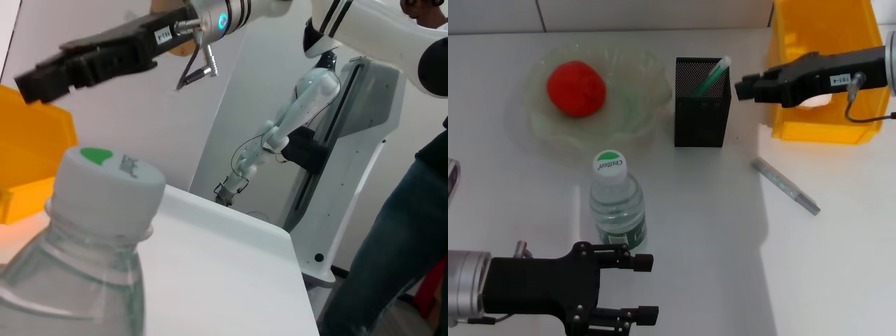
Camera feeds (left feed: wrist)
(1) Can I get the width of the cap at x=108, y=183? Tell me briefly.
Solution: Best guess: 3.1 centimetres.
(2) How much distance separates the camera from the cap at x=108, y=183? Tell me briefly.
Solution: Somewhere near 11.9 centimetres.
